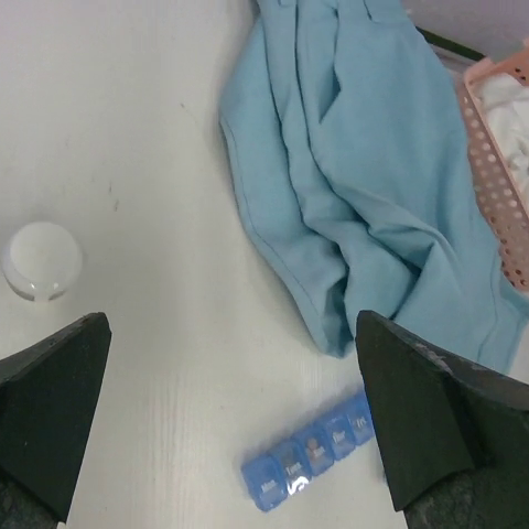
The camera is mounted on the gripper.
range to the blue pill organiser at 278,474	0.38 m.
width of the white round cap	0.04 m.
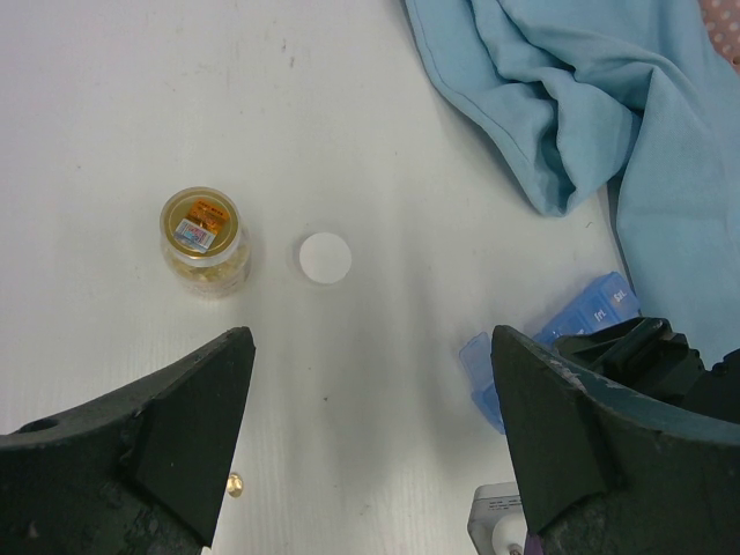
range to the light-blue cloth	0.38 m.
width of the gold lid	0.04 m.
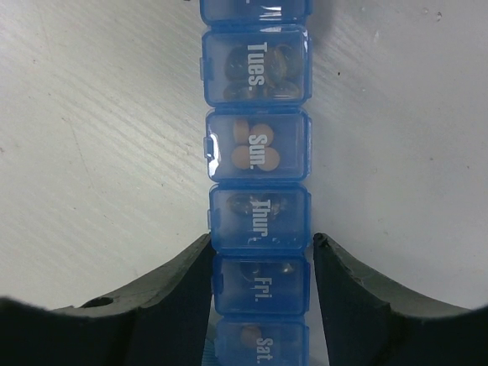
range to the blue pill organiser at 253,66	0.12 m.
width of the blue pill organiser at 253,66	0.03 m.
